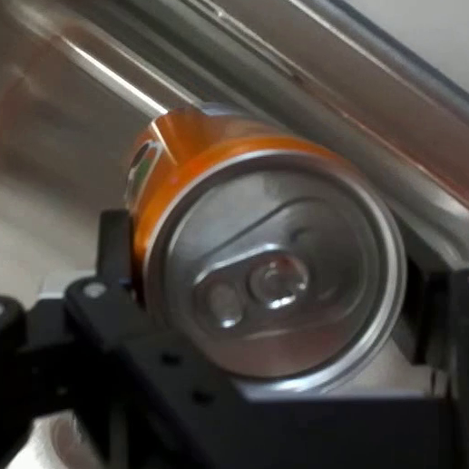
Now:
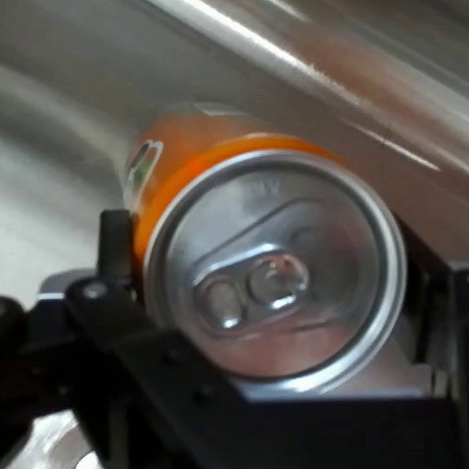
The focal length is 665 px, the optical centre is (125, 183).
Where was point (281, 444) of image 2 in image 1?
on the gripper
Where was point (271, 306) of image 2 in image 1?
moved
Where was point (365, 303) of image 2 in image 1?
moved
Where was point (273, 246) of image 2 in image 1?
moved
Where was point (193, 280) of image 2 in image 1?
moved
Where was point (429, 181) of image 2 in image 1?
hidden
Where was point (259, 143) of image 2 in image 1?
moved
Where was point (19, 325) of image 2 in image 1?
on the gripper
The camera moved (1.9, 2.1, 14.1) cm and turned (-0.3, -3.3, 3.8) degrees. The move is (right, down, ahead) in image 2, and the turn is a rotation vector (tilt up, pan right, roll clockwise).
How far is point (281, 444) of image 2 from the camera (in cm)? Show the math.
Same point in image 1: it moves with the camera, so can't triangulate
Estimated depth ~ 7.6 cm
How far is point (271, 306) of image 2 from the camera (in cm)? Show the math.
Same point in image 1: it moved, so can't triangulate
Estimated depth ~ 14.2 cm
